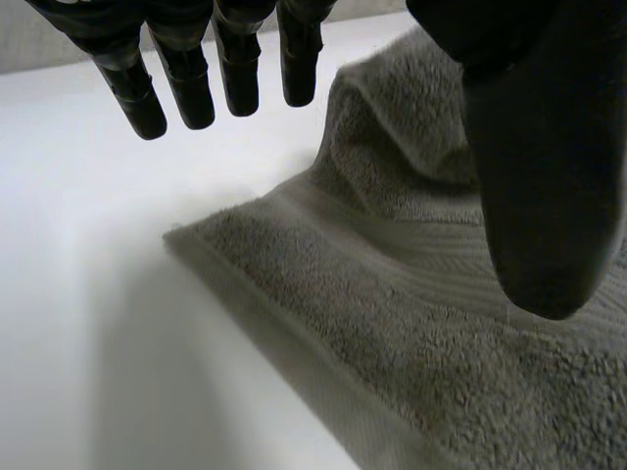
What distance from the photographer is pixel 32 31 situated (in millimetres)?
528

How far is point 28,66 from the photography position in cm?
54.4

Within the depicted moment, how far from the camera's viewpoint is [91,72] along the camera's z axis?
0.528m

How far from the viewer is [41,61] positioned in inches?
21.58

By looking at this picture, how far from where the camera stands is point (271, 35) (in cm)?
68.4

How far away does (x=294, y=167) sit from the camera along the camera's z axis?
31.1 centimetres

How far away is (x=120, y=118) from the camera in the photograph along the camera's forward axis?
1.299ft
